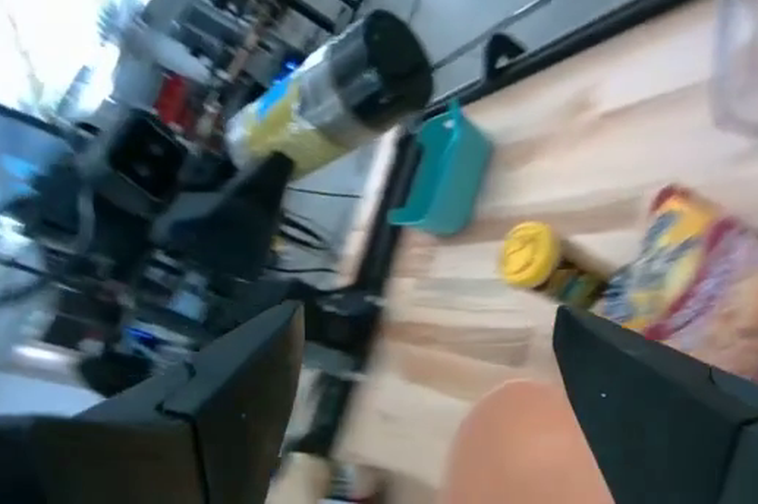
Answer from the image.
Prompt: With the camera turning leftward, would whatever is at the centre of the current view leave the shot earlier or later than the bowl @ (519, 446)?
Response: later

Prompt: Between the bowl @ (519, 446) and the image centre, which has the smaller pixel x-coordinate, the centre or the object?
Response: the centre

